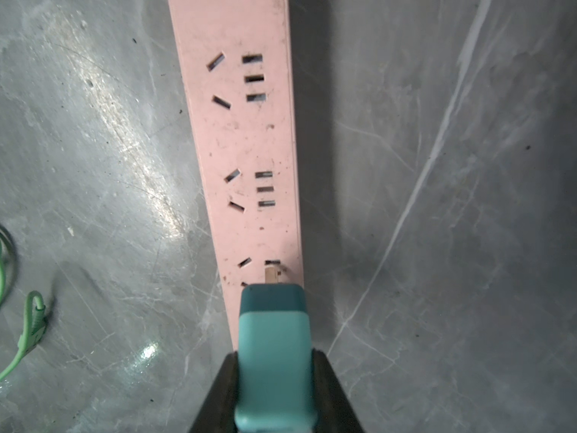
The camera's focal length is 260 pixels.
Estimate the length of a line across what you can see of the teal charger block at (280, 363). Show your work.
True size ≈ 2.1 cm
Endpoints: (238, 364), (311, 363)
Size in pixels = √((311 - 238)² + (364 - 363)²) = 73 px
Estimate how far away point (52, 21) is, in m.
0.12
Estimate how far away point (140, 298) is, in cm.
18.0
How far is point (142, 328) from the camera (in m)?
0.19
